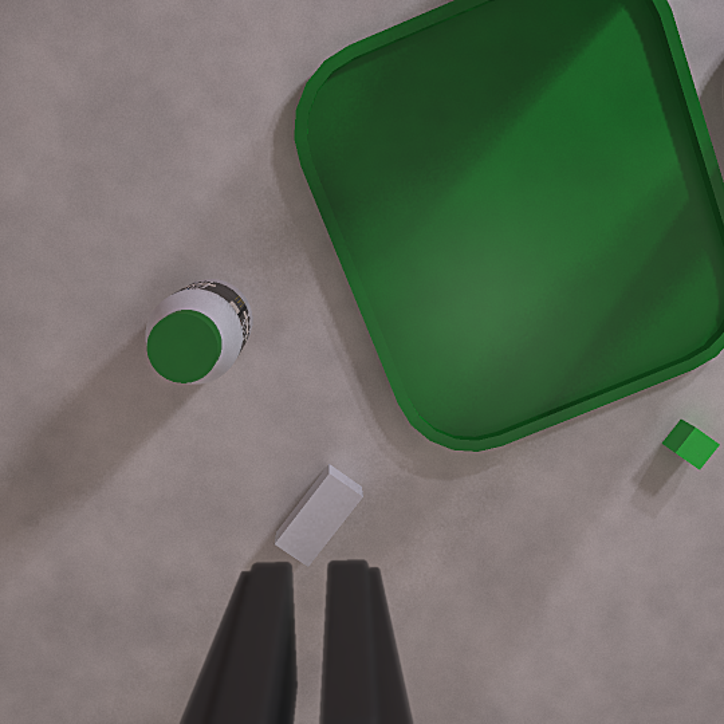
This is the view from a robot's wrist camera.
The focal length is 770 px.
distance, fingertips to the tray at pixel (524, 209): 32.6 cm
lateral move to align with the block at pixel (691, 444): 19.2 cm to the right
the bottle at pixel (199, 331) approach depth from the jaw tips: 21.3 cm
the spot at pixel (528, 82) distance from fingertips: 34.4 cm
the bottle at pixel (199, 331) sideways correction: 5.6 cm to the left
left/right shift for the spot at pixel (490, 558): 8.9 cm to the right
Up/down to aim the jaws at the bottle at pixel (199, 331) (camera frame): up
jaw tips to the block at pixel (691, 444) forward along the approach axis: 29.3 cm
